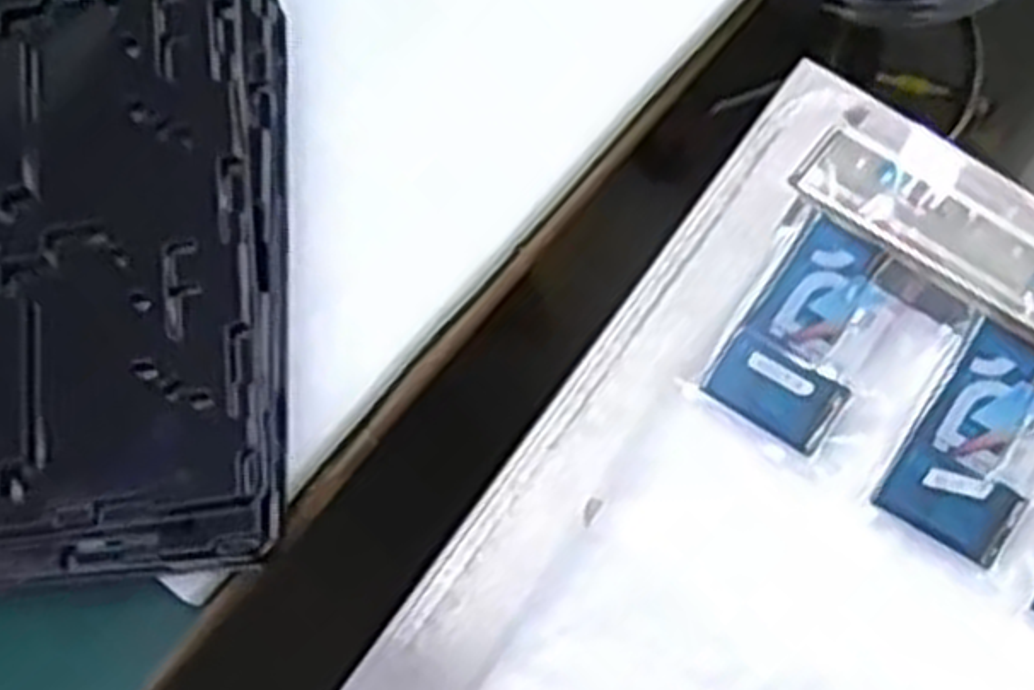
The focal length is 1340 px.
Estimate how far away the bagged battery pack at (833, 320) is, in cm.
64.3
